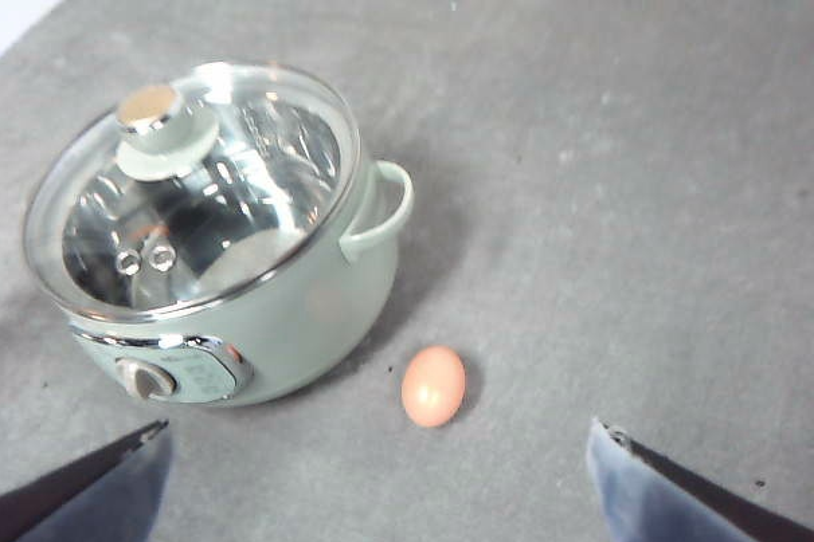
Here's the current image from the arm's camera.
(1) If the egg seen at 433,383 slid into the lid, which way would the lid get knocked from the camera's view, right or left? Answer in JSON.
Solution: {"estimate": "left"}
(2) Which side of the egg seen at 433,383 is the knob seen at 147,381 on, right or left? Answer in JSON.
Solution: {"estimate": "left"}
(3) Would you need to add to the lid's x-coordinate to reach the centre's x? Answer in JSON.
Solution: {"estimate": "yes"}
